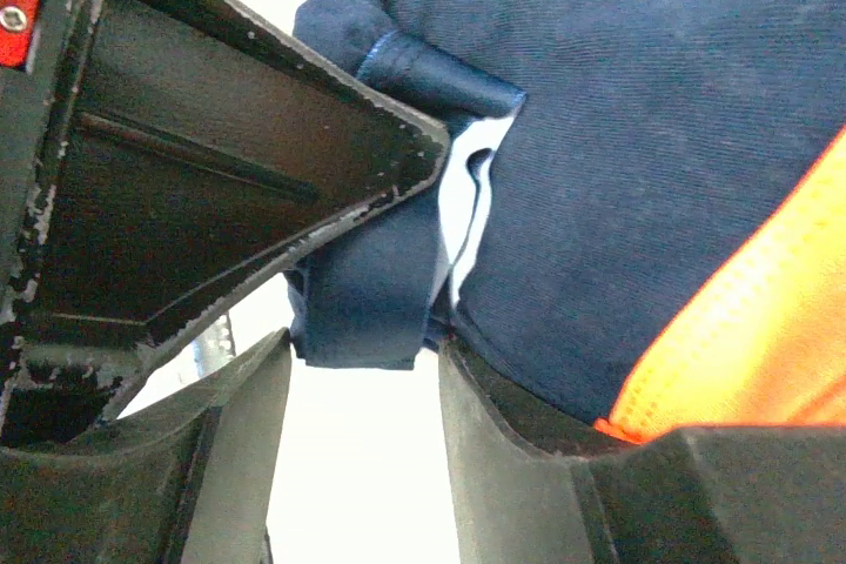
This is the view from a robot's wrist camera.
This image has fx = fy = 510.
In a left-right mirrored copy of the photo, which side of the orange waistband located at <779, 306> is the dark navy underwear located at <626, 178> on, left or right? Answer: right
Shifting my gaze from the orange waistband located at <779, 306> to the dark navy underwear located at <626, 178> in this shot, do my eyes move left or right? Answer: left
